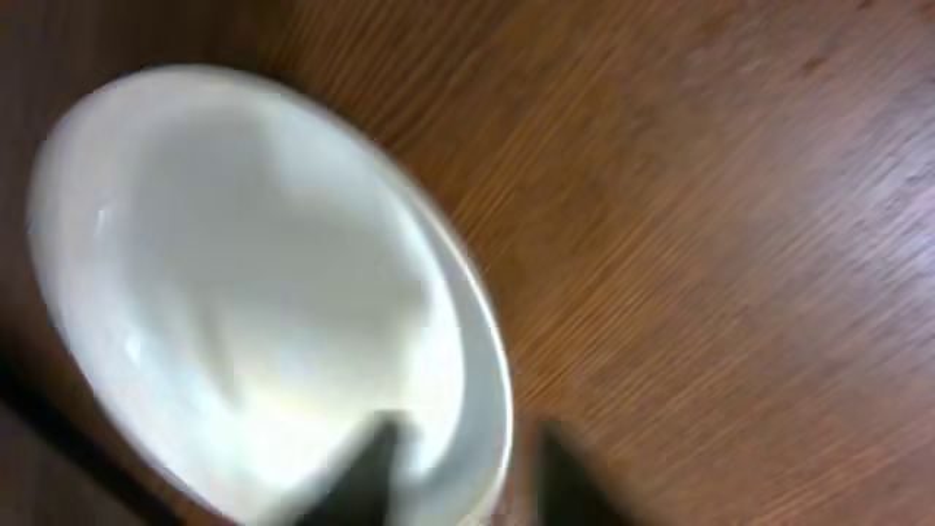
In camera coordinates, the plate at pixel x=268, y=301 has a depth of 20.5 cm.
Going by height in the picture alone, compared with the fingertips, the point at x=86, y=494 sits lower.
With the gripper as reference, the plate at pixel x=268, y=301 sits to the left.
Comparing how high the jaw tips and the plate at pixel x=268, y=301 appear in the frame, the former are lower.
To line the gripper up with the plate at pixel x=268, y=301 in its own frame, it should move 8.5 cm to the left and 3.0 cm down.
